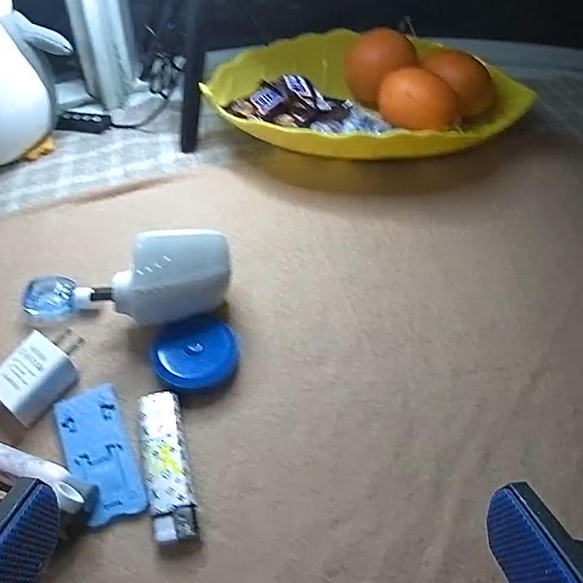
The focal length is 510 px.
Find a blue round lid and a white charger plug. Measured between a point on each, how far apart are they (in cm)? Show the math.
Blue round lid: at (192, 353), depth ≈ 28.5 cm
White charger plug: at (36, 372), depth ≈ 26.8 cm
Gap across the image ≈ 9.0 cm
Depth gap = 28.5 − 26.8 = 1.7 cm
Distance = √(gap across the image² + depth gap²) = √(9.0² + 1.7²) = 9.2 cm
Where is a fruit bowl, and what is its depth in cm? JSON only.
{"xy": [316, 55], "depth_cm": 46.5}
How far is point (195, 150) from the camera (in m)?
0.43
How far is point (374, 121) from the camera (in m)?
0.41
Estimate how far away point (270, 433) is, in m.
0.27
